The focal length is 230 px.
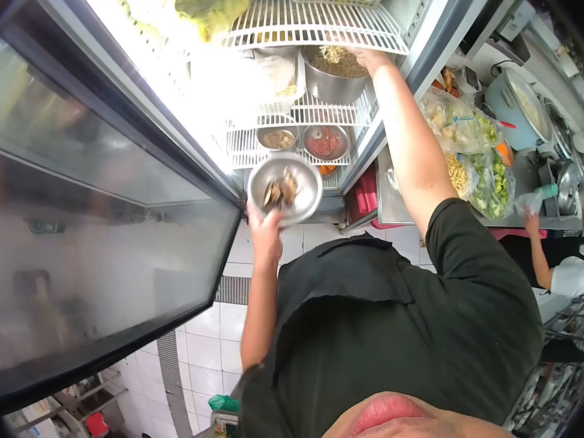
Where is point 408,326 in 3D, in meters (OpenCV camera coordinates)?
(0.123, 0.111, 0.193)

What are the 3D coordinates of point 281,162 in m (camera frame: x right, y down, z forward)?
(-0.023, -0.122, 0.472)

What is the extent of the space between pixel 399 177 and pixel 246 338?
43.7 cm

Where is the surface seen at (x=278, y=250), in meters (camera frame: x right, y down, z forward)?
(-0.028, 0.066, 0.467)

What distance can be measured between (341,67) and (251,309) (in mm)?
623

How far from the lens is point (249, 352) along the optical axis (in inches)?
16.64

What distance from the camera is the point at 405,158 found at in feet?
1.088

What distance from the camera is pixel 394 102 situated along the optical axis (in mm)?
316

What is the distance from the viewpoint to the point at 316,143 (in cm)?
74.9

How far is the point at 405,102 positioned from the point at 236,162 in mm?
602

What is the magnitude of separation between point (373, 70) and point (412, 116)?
11.2 cm

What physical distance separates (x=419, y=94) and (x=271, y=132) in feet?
1.798

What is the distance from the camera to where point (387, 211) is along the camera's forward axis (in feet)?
2.308

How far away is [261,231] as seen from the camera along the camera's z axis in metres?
0.440

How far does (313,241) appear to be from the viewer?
61.47 inches

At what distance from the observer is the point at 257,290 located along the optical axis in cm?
43.3

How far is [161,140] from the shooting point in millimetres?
362

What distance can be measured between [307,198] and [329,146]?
342mm
